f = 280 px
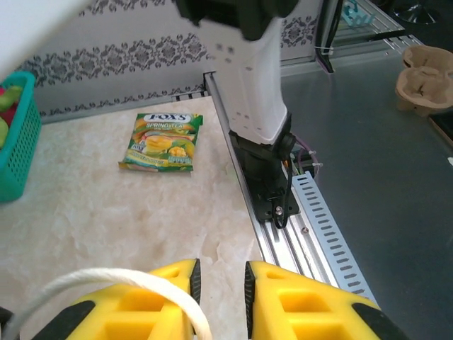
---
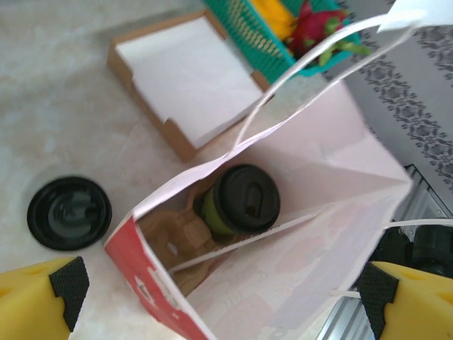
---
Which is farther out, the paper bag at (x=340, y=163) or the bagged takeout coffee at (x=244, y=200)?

That would be the bagged takeout coffee.

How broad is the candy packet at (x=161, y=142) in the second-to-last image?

That'd be about 12.8 centimetres.

